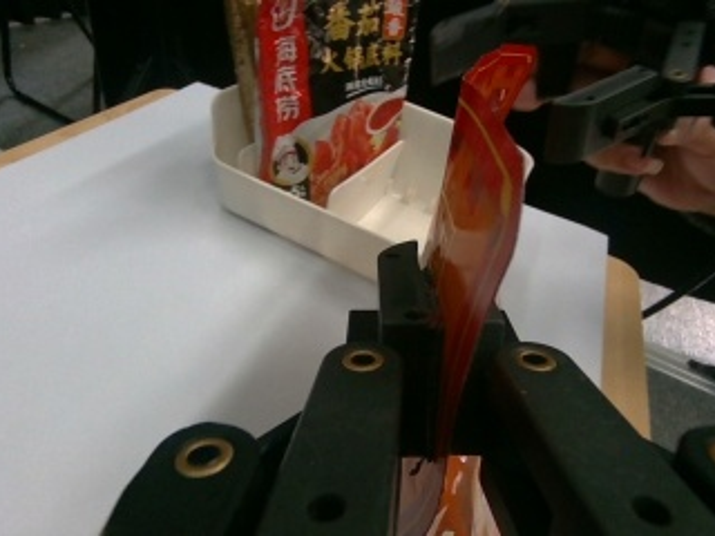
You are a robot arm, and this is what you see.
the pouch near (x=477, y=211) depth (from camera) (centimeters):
8
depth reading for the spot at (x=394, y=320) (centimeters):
8
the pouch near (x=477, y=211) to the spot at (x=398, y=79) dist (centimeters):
35
